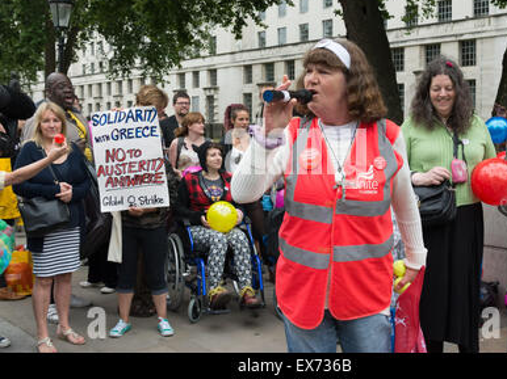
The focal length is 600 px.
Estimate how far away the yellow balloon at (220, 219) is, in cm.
528.5
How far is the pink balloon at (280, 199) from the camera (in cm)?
560.5
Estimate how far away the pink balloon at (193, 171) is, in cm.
576.6
